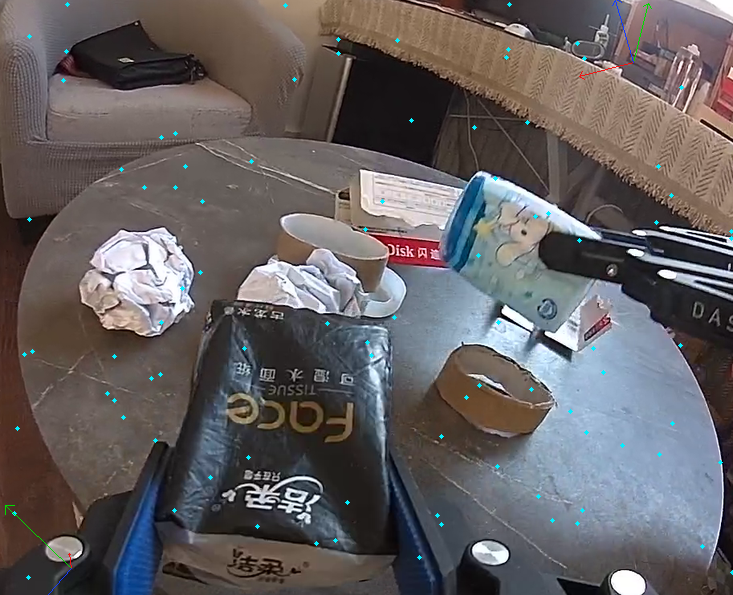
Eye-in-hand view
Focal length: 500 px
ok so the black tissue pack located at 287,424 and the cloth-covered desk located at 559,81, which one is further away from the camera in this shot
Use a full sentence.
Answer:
Seen from the camera, of the black tissue pack located at 287,424 and the cloth-covered desk located at 559,81 the further one is the cloth-covered desk.
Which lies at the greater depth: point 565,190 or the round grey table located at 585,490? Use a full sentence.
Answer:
Of point 565,190 and the round grey table located at 585,490, the more distant from the viewpoint is point 565,190.
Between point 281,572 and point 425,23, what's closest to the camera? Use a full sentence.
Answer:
Of point 425,23 and point 281,572, the one nearer the lens is point 281,572.
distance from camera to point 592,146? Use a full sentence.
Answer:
From where the picture was taken, point 592,146 is about 91.7 cm away.
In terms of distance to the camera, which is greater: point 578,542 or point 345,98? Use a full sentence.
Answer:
Looking at point 578,542 and point 345,98, the one further back is point 345,98.
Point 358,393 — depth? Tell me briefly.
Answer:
In camera coordinates, point 358,393 has a depth of 11.7 cm.
